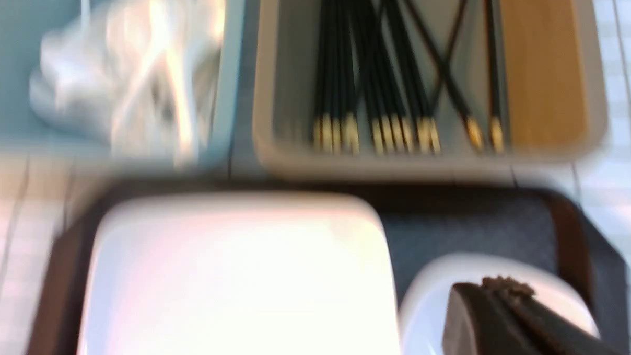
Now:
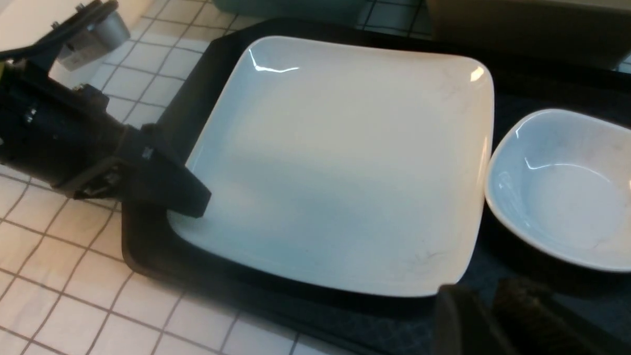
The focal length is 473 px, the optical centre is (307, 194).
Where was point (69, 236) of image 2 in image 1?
out of view
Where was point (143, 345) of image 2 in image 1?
out of view
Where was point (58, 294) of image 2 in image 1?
out of view
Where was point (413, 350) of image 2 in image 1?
out of view
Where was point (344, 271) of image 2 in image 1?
out of view
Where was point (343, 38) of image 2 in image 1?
[210, 184]
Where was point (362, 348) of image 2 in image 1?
out of view
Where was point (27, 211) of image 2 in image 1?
out of view
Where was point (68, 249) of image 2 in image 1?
out of view
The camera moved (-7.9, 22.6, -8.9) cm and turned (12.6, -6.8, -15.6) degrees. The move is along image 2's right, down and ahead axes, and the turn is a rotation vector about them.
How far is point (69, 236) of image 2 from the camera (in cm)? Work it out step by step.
Match in image 1: out of view, so can't triangulate
Depth ≈ 41.3 cm
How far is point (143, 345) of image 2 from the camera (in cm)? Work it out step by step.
Match in image 1: out of view, so can't triangulate
Depth ≈ 35.6 cm
